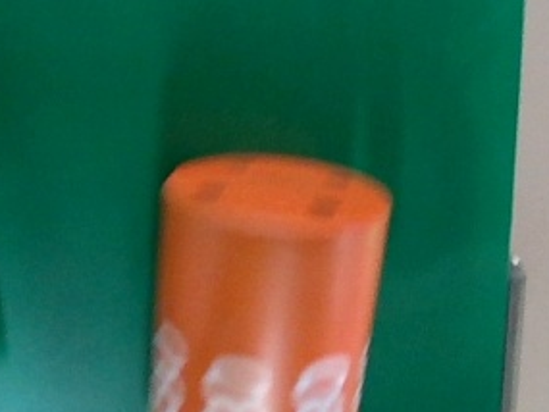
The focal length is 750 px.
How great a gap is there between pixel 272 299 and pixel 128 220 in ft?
0.139

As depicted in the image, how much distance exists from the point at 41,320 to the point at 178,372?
37 mm

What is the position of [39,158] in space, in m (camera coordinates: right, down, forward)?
(-0.048, -0.010, 0.152)

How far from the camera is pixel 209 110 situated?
15.7 cm

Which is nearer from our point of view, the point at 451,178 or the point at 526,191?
the point at 451,178

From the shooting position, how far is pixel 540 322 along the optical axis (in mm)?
300

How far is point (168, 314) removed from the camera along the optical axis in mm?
150

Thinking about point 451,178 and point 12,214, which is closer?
point 12,214

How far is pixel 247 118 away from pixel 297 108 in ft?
0.037

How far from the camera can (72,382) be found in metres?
0.173

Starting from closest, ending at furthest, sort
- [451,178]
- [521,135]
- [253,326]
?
1. [253,326]
2. [451,178]
3. [521,135]

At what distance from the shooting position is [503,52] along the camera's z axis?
17.0 cm

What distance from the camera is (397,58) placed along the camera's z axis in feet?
0.538

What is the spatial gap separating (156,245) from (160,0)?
0.053m

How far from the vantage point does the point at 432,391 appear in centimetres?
20.3

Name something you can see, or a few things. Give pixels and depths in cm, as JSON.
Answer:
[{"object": "orange cylinder", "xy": [262, 376], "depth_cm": 14.2}]

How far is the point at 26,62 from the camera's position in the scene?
144mm

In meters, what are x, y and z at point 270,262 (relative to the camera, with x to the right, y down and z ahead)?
(-0.001, 0.010, 0.134)
